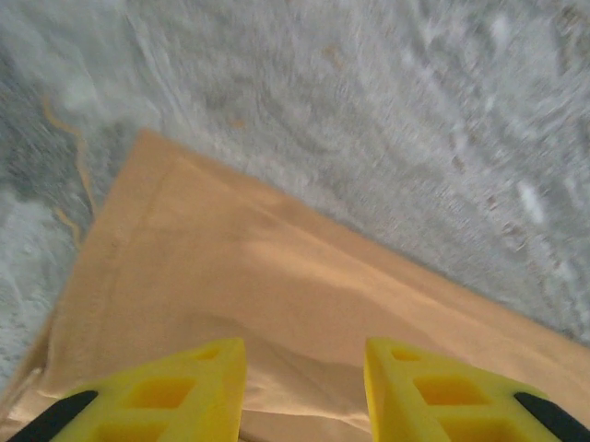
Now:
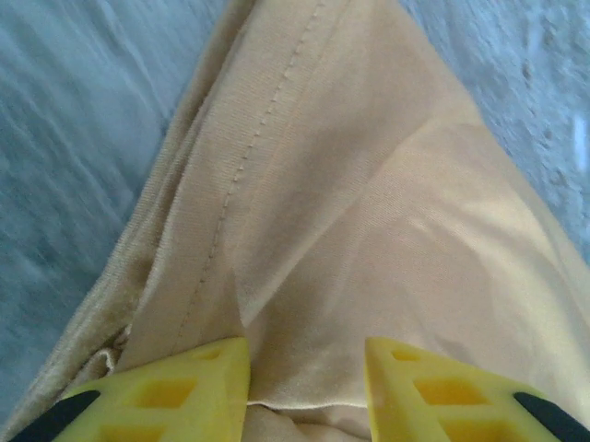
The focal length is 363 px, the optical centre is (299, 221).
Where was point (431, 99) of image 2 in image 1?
[374, 193]
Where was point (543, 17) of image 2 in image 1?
[466, 128]
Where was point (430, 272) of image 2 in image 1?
[389, 296]
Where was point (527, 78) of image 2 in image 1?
[460, 168]
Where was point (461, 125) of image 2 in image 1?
[400, 205]
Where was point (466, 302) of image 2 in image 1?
[425, 319]
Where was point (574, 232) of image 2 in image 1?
[545, 272]
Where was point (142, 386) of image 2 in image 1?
on the gripper
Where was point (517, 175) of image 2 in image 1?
[460, 231]
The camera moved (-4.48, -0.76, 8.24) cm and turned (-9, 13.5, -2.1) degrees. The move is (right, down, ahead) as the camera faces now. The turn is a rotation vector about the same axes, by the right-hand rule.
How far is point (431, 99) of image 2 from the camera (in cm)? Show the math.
Match in image 1: (374, 193)
Lens distortion: small
With the camera's turn undone = (374, 193) rotated by (9, -13.5, 2.1) degrees = (290, 137)
Shift in x = 290 - 431 = -141 px
Pixels from centre = 290 - 299 = -9 px
Depth = (focal length · move right - pixels from centre · move ahead) / shift = (363 · (-4.48) - (-9) · 8.24) / (-141) = (-1626.24 - (-74.16)) / (-141) = -1552.08 / (-141) = 11.0 cm
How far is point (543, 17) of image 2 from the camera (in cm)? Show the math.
Match in image 1: (466, 128)
Lens distortion: small
With the camera's turn undone = (466, 128) rotated by (9, -13.5, 2.1) degrees = (381, 79)
Shift in x = 381 - 543 = -162 px
Pixels from centre = 381 - 299 = 82 px
Depth = (focal length · move right - pixels from centre · move ahead) / shift = (363 · (-4.48) - 82 · 8.24) / (-162) = (-1626.24 - 675.68) / (-162) = -2301.92 / (-162) = 14.2 cm
